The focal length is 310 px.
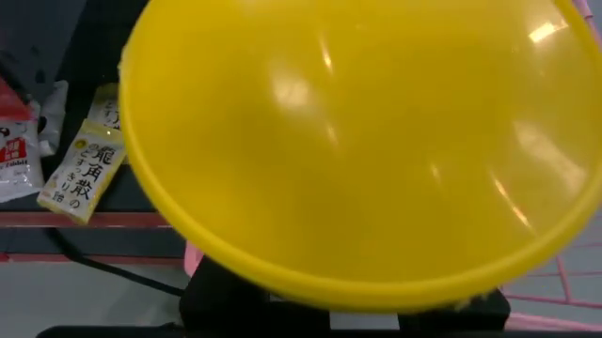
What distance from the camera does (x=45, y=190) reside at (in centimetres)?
59.7

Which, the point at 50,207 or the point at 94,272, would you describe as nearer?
the point at 50,207

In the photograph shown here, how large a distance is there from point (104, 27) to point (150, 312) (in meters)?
0.84

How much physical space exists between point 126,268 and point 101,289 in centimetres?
10.1

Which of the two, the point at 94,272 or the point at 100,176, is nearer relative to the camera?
the point at 100,176

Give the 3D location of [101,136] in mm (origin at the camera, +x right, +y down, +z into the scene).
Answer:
(-403, -71, 632)

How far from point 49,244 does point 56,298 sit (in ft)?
0.61

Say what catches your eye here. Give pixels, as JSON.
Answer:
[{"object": "yellow lid", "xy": [366, 141]}]

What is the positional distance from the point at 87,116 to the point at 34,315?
801mm

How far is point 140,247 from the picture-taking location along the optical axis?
96.6 centimetres

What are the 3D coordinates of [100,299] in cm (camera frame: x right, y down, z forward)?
(-64.9, 42.0, 101.8)

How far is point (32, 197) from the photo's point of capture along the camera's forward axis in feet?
2.02

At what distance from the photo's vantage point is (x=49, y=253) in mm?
1004

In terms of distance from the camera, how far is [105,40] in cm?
60.3

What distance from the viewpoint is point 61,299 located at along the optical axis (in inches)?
40.44

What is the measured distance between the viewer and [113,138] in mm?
627

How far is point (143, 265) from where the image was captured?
1.03m
